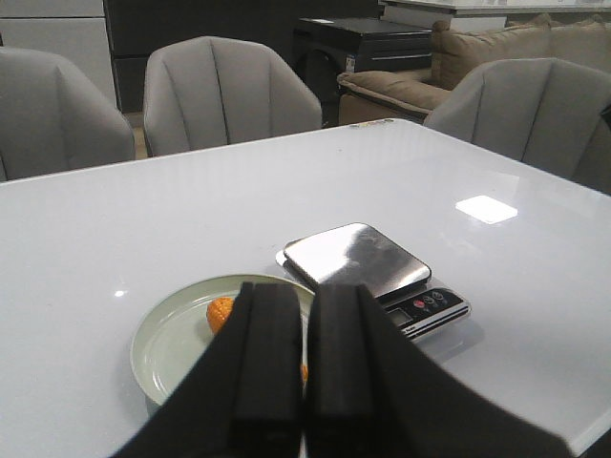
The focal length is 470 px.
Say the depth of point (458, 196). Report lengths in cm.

~82.1 centimetres

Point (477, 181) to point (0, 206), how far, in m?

~0.810 metres

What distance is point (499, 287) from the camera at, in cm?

~58.8 centimetres

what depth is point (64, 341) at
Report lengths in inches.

~18.8 inches

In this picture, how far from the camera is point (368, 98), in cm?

~200.2 centimetres

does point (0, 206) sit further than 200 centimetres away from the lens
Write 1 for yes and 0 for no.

0

